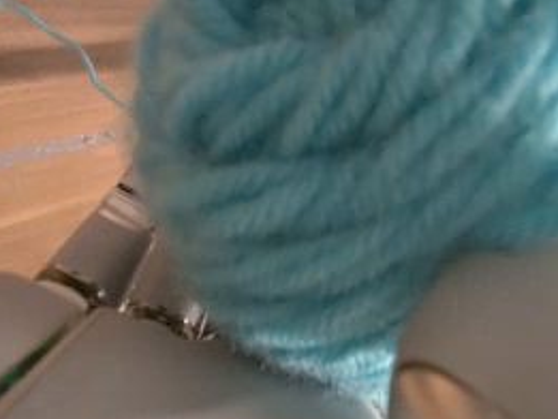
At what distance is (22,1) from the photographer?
33.1 cm

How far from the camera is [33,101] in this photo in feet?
1.322

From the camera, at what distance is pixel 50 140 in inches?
17.67

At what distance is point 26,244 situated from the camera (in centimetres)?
54.9

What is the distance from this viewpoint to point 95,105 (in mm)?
455

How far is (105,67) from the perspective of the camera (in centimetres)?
43.0

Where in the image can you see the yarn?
(426, 52)

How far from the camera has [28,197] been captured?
1.609 ft
